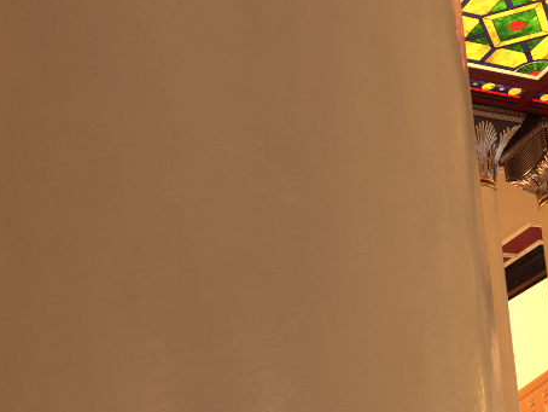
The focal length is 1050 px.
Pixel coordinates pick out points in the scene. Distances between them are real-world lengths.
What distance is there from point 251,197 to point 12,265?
0.36ft

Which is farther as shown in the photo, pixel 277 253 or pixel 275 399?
pixel 277 253

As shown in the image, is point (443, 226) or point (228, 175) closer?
point (228, 175)

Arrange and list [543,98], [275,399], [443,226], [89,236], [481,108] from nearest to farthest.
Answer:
[275,399], [89,236], [443,226], [481,108], [543,98]

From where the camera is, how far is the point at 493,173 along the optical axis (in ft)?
26.2

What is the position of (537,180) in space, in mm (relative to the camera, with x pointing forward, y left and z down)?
(8311, -2081, -209)

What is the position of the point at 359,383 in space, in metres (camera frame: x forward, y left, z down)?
(0.46, -0.04, 0.08)

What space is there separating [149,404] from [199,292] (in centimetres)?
5

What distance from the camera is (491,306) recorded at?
1.92 feet

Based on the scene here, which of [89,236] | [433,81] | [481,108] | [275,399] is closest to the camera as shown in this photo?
[275,399]

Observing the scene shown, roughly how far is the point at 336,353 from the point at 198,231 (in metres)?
0.08

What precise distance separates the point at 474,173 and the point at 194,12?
193 mm

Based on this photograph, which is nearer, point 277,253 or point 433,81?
point 277,253

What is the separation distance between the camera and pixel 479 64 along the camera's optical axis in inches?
315

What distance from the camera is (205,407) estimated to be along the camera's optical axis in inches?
17.2

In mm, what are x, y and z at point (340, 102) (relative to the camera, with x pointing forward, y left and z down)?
(520, -32, -49)

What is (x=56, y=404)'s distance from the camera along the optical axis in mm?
445

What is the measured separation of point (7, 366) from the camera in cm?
46

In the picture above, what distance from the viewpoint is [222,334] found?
452 mm

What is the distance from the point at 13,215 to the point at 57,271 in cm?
4

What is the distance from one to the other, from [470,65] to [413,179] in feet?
25.1

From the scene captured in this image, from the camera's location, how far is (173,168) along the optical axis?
19.0 inches

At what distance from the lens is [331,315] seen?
0.47 meters
